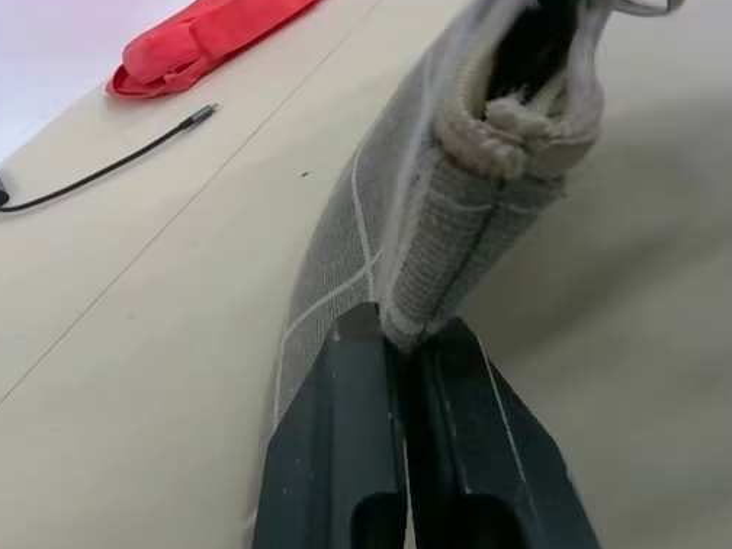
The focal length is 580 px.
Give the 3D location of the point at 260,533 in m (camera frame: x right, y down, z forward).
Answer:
(-0.010, 0.026, 0.056)

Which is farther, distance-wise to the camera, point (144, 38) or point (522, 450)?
point (144, 38)

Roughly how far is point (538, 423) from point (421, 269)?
0.073 feet

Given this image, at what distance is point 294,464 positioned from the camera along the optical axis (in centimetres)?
6.1

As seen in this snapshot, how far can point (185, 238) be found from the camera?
326mm

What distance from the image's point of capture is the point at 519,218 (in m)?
0.07

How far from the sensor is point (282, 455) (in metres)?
0.06

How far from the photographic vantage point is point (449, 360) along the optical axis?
0.07 metres

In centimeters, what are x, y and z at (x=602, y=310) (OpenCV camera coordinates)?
(7.1, 1.1, 17.3)

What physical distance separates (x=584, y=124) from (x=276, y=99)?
15.97 inches

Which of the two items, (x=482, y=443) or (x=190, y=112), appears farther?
(x=190, y=112)

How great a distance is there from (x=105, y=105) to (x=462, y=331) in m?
0.66

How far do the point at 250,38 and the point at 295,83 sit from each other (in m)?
0.15

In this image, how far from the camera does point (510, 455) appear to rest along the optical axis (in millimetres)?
62

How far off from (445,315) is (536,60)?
0.04m

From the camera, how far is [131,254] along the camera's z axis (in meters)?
0.34

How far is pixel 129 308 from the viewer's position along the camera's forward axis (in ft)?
0.97

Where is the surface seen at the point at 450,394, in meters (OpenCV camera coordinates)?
(0.010, 0.014, 0.067)

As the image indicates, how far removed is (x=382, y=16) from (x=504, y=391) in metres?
0.49

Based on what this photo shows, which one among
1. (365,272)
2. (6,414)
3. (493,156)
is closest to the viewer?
(493,156)

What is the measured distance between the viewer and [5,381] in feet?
0.96

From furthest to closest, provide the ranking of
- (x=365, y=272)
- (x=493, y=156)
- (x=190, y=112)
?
(x=190, y=112) > (x=365, y=272) > (x=493, y=156)

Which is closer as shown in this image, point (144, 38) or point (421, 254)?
point (421, 254)
